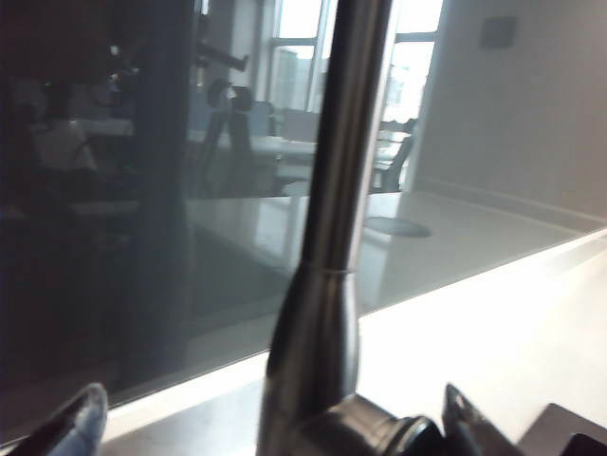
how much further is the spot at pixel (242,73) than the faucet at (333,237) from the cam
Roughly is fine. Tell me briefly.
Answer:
Depth difference is 5 cm.
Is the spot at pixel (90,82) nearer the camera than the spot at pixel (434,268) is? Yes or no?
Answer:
yes
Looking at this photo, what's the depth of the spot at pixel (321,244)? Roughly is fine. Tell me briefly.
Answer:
Around 17 cm.
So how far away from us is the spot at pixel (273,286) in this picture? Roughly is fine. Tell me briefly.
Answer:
Estimated at 29 cm.
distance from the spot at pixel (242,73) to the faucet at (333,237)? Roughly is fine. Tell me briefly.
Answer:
The distance is about 11 cm.
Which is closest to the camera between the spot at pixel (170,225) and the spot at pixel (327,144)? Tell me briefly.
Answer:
The spot at pixel (327,144), it seems.
